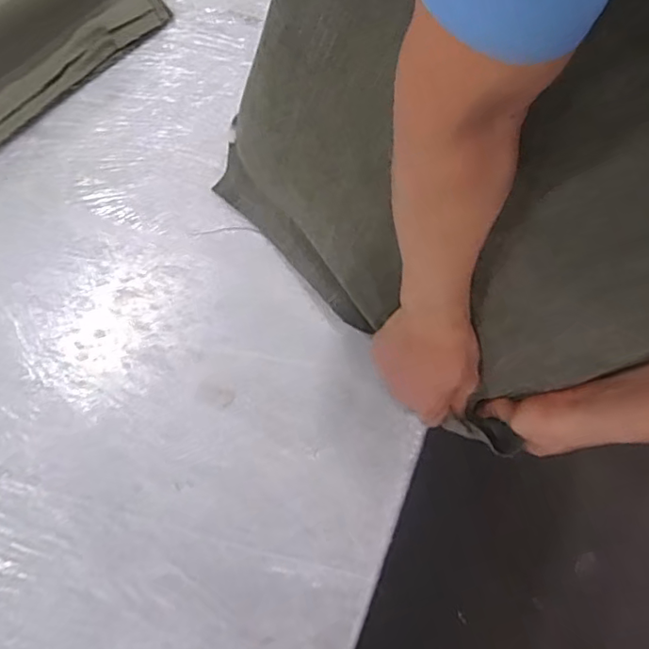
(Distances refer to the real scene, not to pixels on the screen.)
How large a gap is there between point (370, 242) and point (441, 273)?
0.118 m

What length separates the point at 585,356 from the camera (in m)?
0.446

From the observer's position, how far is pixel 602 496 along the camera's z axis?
1.325 metres

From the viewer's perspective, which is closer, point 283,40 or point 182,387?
point 283,40

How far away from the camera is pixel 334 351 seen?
0.605 m

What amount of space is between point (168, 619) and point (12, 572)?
157mm

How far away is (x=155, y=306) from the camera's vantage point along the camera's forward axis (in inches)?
24.77

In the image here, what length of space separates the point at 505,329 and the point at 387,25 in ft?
0.910

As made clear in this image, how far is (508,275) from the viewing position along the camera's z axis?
17.79 inches

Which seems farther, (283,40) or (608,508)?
(608,508)

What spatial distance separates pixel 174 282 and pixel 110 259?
0.079 metres

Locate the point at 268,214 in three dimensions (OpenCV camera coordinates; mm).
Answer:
(-59, -124, 601)

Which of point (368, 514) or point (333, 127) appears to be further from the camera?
point (368, 514)

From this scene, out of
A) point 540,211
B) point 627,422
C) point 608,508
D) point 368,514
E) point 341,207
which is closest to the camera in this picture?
point 540,211

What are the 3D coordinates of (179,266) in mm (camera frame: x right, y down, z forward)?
(-157, -70, 630)

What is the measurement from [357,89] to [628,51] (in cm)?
21.1

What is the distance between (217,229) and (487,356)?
32.8 cm

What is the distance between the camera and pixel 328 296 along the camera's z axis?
59.2 centimetres

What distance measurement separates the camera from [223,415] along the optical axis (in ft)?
2.006

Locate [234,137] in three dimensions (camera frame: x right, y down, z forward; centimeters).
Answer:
(-10.0, -21.2, 60.6)

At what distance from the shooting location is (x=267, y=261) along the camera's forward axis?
2.036 ft

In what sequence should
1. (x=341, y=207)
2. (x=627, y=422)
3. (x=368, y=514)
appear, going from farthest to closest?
(x=368, y=514) > (x=341, y=207) > (x=627, y=422)

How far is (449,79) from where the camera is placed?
27.8cm
